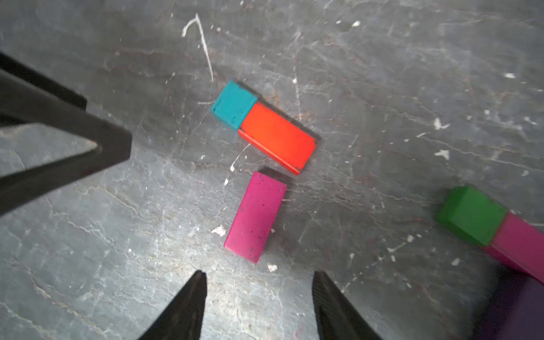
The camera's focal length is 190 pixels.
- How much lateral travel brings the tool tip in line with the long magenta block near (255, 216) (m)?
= left by 0.006
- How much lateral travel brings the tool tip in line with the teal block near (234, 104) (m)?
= left by 0.024
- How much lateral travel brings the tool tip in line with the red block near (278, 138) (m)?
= right by 0.012
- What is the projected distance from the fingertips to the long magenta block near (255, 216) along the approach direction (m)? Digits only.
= 0.054
